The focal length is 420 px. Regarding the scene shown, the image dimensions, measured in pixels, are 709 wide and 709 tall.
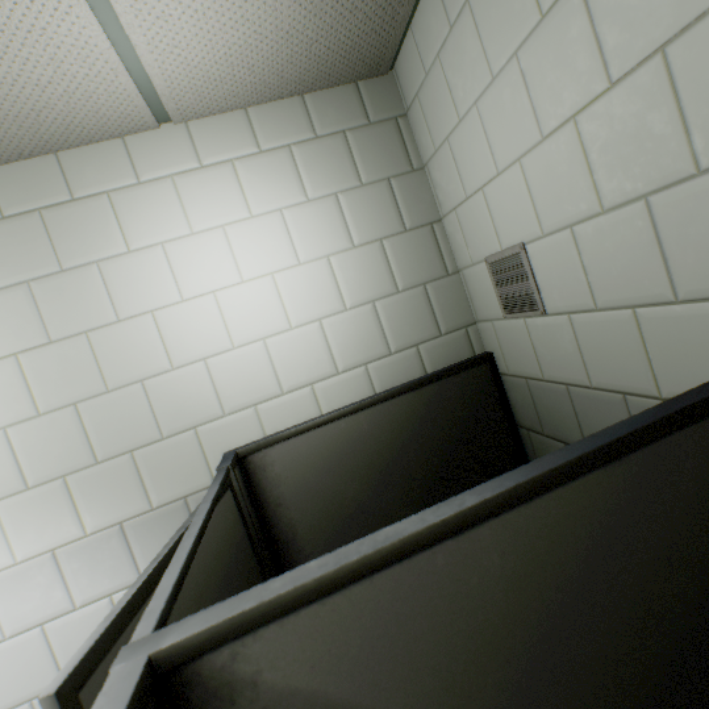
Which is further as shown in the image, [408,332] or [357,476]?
[408,332]

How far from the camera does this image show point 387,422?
1776 mm

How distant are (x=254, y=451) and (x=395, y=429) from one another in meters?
0.58

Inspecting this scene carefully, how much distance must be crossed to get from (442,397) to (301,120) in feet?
4.39

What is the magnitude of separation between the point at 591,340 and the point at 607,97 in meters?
0.64

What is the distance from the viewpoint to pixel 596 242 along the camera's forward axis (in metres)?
1.08

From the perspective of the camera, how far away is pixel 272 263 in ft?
5.83

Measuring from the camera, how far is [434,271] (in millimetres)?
1890

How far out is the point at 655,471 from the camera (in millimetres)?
733

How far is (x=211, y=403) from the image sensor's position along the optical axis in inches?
69.2

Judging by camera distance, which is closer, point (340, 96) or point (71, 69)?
point (71, 69)

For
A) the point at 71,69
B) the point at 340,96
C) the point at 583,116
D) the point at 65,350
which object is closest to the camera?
the point at 583,116

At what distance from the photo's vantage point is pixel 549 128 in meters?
1.09

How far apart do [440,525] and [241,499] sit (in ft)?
3.35

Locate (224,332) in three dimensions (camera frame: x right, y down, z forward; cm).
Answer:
(-53, -10, 176)

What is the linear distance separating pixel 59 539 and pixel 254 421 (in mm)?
836

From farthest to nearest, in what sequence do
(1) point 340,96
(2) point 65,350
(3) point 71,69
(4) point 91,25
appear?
(1) point 340,96 > (2) point 65,350 > (3) point 71,69 > (4) point 91,25

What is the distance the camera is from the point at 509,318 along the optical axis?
1633 millimetres

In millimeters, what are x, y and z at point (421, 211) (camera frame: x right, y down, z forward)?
(307, -655, 1871)

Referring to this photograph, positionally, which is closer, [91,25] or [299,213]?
[91,25]

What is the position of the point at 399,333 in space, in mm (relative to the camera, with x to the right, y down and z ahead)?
(203, -99, 1874)

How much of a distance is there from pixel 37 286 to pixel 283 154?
109 centimetres

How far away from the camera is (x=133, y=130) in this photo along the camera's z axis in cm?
165
